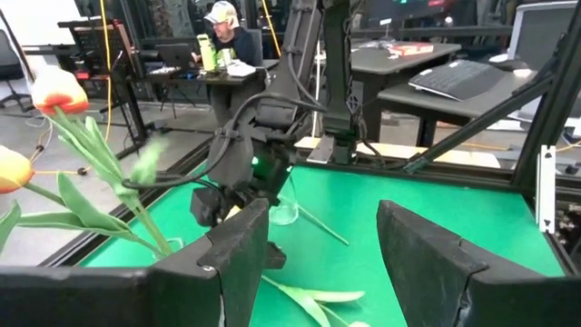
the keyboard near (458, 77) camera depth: 977 mm
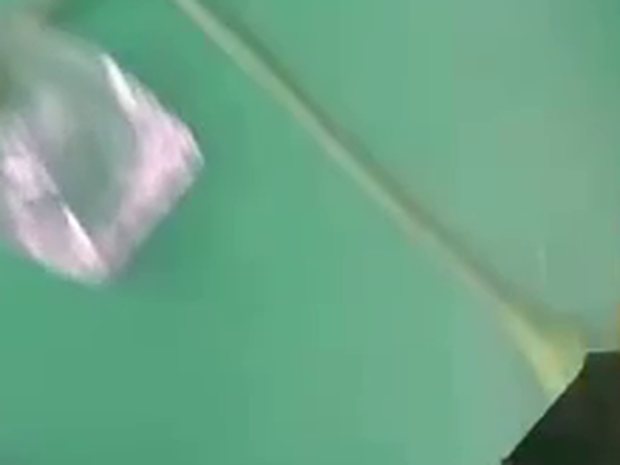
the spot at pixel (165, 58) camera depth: 297 mm
